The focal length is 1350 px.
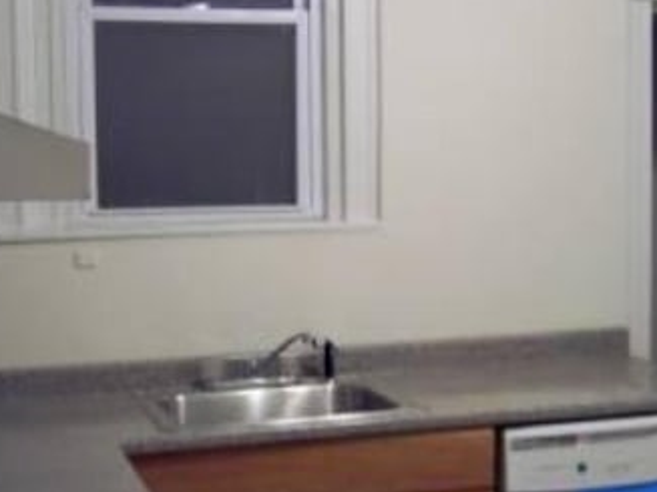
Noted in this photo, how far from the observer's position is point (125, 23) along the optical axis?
3626 millimetres

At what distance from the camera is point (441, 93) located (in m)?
3.76

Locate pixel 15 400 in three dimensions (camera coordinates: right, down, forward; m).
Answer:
(-0.78, 0.39, 3.40)

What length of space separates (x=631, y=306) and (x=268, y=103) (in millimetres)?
1215

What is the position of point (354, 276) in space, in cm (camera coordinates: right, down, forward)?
(7, 8, 370)

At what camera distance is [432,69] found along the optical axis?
12.3 ft

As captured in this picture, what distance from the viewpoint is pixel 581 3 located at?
3.86 meters

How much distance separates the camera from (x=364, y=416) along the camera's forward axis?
3.11 meters

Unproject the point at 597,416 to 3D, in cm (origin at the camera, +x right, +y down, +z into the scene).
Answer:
(64, 41, 320)

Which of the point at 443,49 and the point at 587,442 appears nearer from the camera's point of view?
the point at 587,442

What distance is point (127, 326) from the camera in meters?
3.54

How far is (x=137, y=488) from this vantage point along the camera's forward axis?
96.3 inches

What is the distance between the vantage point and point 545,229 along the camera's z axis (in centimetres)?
386

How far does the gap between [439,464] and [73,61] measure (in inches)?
54.8

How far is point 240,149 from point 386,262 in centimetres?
51

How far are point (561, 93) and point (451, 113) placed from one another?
13.5 inches

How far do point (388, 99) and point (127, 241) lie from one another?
807 millimetres

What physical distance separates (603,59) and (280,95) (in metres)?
0.94

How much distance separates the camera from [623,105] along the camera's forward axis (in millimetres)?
3927

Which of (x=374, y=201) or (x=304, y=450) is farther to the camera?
(x=374, y=201)
